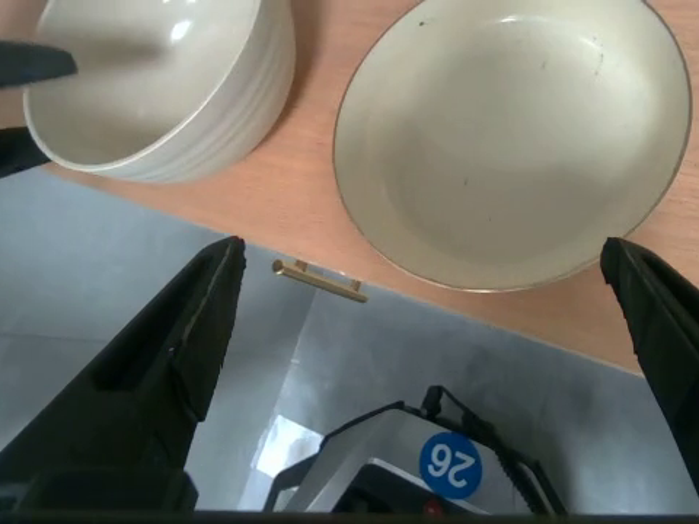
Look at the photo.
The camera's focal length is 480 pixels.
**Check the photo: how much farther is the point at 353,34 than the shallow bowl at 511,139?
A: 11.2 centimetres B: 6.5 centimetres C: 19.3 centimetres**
B: 6.5 centimetres

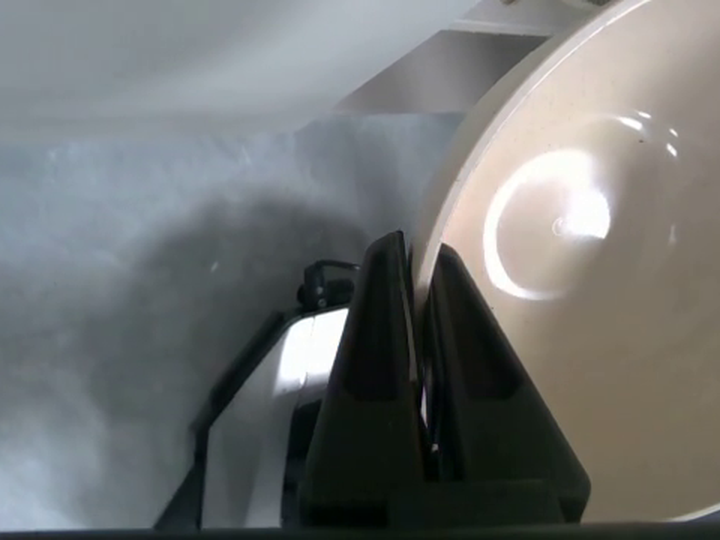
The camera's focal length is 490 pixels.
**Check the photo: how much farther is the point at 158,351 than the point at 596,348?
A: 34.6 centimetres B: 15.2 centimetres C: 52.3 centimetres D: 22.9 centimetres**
C: 52.3 centimetres

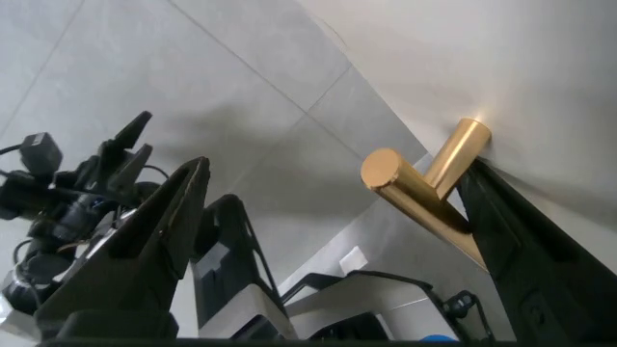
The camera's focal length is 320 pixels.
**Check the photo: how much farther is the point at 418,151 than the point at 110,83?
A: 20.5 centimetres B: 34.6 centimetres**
B: 34.6 centimetres

